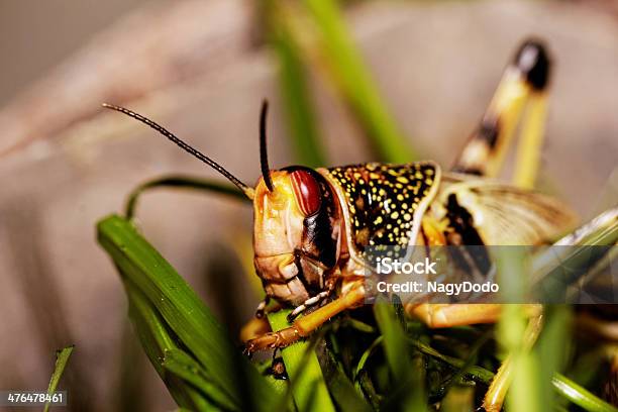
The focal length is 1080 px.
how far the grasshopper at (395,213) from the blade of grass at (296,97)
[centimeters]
2.3 cm
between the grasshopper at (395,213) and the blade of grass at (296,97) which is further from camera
the blade of grass
